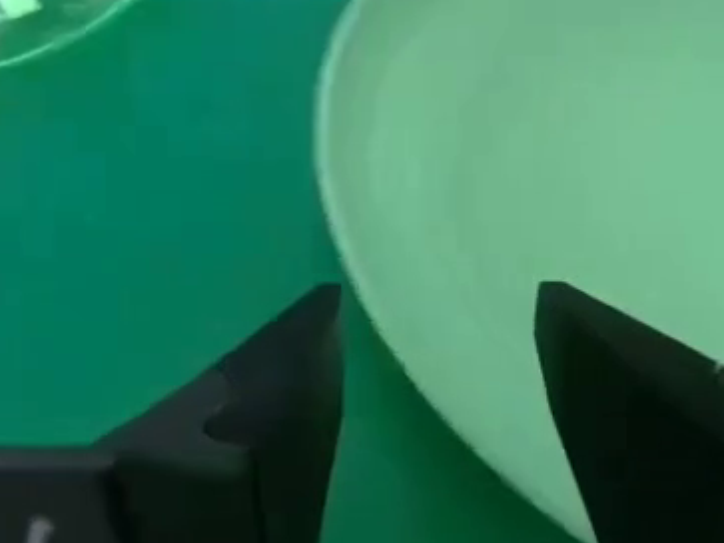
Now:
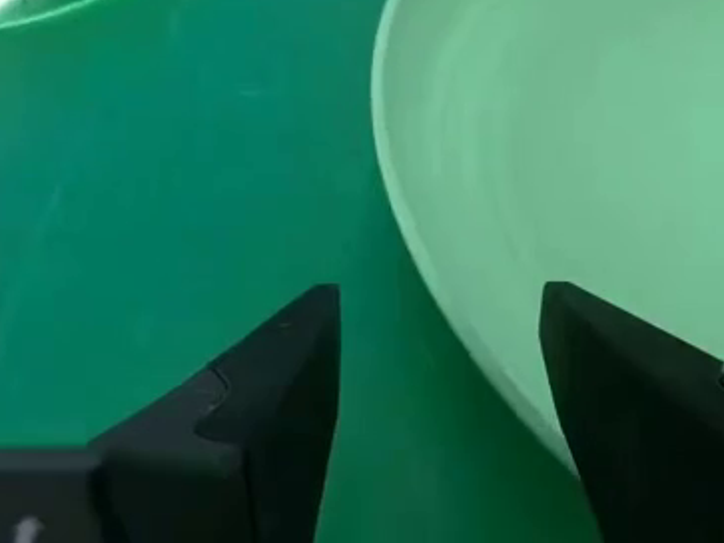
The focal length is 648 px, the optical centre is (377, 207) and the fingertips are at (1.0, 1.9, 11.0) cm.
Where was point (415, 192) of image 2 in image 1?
[358, 216]
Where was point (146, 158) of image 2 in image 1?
[114, 194]
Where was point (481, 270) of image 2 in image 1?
[421, 297]
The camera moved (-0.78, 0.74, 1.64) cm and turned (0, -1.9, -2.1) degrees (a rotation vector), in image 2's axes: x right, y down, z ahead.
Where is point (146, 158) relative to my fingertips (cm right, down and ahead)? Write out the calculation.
Match in image 1: (114, 194)
Lens distortion: small
Without the rotation = (114, 194) rotated by (0, 1.9, 2.1) degrees = (139, 185)
Shift in y = 185 - 158 = 27 px
Pixels from centre = 185 - 207 = -22 px
Depth = (focal length * move down - pixels from centre * move ahead) / shift = (648 * 0.74 - (-22) * 1.64) / 27 = (479.52 - (-36.08)) / 27 = 515.6 / 27 = 19.1 cm
Right of the camera = (x - centre x) * depth / focal length = (146 - 377) * 19.1 / 648 = -6.8 cm
Down from the camera = (y - centre y) * depth / focal length = (158 - 207) * 19.1 / 648 = -1.4 cm
From the fingertips = (right, down, depth) - fingertips = (-6.8, -1.4, 19.1) - (1.0, 1.9, 11.0) = (-7.8, -3.3, 8.1) cm
Is that point where the fingertips would close? no
